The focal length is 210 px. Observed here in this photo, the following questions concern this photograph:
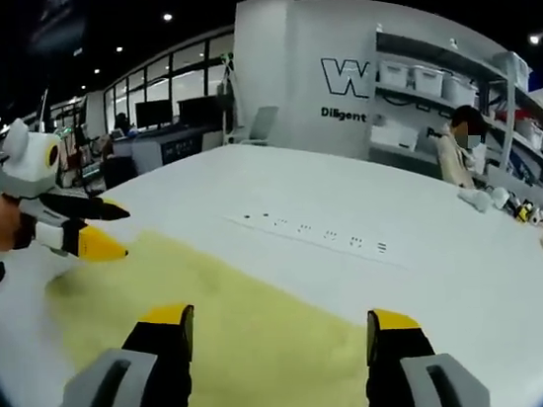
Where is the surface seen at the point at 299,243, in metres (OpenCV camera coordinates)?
(0.040, 0.057, 0.293)

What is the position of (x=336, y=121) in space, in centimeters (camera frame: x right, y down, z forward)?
(75.5, -97.5, 223.7)

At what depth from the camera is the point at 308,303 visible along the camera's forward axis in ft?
0.65

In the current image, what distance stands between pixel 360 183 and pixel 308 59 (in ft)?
7.45

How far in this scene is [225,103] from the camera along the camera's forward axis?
2.26 meters

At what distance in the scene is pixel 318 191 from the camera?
0.47 m

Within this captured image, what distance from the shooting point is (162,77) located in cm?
349.7

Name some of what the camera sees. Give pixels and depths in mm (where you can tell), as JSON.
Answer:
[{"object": "person", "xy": [458, 150]}, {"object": "garment", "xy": [241, 343], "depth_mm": 146}]

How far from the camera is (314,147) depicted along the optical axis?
2.46 m

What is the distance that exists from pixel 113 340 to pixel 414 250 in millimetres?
412

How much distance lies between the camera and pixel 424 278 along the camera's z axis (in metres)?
0.21

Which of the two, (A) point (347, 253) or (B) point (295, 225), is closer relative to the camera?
(A) point (347, 253)

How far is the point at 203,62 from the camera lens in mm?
3034

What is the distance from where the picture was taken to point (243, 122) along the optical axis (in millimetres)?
2381

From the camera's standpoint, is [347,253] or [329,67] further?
[329,67]

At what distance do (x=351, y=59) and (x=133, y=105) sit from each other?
202.32 inches

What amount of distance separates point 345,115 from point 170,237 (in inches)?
93.98

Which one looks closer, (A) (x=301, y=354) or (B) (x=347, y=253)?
(A) (x=301, y=354)
